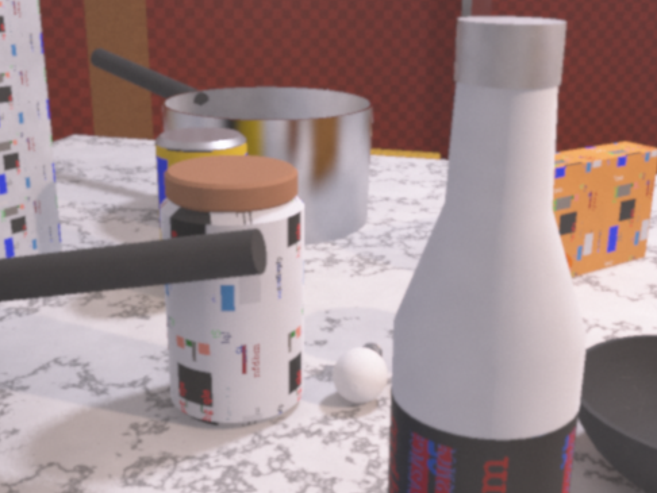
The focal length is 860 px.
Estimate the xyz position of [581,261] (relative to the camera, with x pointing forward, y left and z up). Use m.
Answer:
(0.706, -0.209, -0.012)

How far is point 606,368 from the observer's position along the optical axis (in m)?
0.470

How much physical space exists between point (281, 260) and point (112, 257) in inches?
3.44

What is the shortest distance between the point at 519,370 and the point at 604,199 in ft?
1.629

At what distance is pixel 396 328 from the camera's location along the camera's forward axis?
266 mm

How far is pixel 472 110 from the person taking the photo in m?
0.239

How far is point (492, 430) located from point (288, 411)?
10.24 inches

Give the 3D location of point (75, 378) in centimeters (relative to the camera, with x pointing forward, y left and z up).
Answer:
(53.2, 15.5, -8.1)

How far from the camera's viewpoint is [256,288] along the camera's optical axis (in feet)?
1.474

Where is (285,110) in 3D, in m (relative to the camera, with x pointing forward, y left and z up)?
(0.927, 0.046, 0.146)

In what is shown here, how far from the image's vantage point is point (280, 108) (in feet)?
3.041

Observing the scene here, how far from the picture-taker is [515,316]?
9.52 inches

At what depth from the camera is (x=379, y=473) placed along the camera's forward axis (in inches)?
17.13

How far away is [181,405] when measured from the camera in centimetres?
48.1

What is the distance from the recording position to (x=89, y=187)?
3.182ft
